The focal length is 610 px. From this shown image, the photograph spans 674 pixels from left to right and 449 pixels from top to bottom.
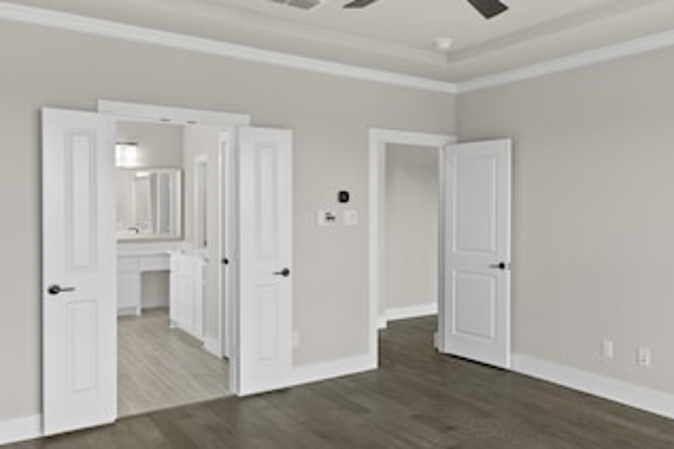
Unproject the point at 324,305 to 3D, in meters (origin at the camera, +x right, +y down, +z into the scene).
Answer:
(-0.07, 0.72, 5.55)

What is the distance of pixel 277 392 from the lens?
5178 millimetres

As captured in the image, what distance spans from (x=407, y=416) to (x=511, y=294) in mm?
1694

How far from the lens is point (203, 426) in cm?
447

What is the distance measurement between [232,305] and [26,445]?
1.60 m

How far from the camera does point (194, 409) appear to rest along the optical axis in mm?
4836

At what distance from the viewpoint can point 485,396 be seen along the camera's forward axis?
4.77 meters

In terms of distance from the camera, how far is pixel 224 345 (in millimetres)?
6040

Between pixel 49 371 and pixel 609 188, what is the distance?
13.8 ft

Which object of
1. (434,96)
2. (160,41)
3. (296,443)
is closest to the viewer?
(296,443)

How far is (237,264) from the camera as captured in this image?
5113 millimetres

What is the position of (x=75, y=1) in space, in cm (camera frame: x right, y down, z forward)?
(-158, -140, 412)

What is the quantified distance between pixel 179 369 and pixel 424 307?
11.8 ft

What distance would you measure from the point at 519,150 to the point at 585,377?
2.10 m

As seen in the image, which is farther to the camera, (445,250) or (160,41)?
(445,250)

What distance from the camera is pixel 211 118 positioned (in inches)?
197

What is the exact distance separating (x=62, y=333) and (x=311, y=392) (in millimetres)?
1861

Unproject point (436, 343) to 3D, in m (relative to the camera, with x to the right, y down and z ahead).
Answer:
(1.09, 1.26, 6.42)

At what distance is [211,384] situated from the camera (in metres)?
5.44

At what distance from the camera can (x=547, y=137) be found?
203 inches

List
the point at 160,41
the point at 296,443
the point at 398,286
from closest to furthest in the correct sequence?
the point at 296,443, the point at 160,41, the point at 398,286

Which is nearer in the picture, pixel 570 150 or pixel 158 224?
pixel 570 150

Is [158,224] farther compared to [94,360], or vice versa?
[158,224]
